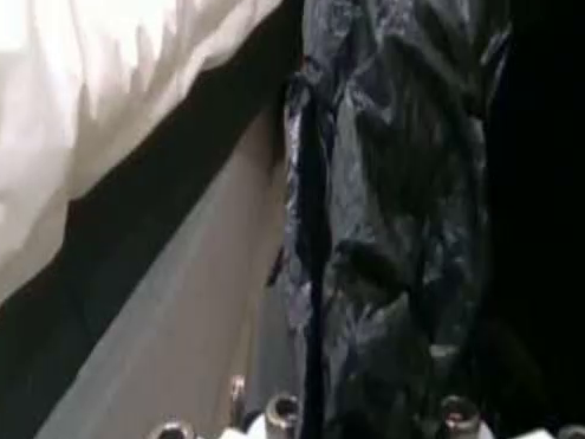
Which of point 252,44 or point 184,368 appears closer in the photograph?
point 184,368

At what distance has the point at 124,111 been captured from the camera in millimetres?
529

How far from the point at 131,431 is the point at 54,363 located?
9.5cm

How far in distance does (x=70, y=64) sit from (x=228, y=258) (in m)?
0.393

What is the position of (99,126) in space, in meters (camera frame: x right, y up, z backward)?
(-0.162, 0.058, -0.494)

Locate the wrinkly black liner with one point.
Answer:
[395,142]

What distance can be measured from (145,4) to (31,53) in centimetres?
15.9

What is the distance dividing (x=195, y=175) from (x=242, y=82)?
17.8cm

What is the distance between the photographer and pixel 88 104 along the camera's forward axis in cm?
47.6

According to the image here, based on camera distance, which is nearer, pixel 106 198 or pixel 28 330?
pixel 28 330

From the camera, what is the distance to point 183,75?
2.091ft

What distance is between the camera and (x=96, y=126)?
488 millimetres

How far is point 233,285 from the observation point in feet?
2.710

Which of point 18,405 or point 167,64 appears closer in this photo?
point 18,405

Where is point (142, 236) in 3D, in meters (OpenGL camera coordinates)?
(-0.165, -0.014, -0.640)

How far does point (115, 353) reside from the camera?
57.3 centimetres

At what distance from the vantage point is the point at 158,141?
67.7cm

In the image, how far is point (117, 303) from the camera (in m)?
0.602
